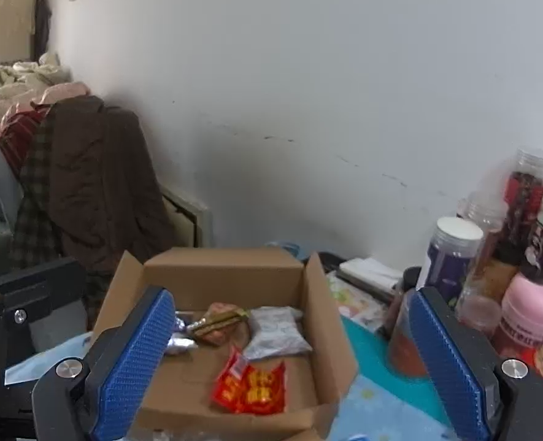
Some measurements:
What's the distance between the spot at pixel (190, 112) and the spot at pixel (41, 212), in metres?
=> 0.51 metres
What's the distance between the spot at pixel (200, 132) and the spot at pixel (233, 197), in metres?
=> 0.21 metres
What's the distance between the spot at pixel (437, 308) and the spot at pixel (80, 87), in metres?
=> 1.57 metres
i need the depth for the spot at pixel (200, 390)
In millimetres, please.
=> 437 millimetres
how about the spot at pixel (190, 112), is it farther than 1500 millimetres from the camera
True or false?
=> False
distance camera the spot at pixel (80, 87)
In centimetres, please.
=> 132 centimetres
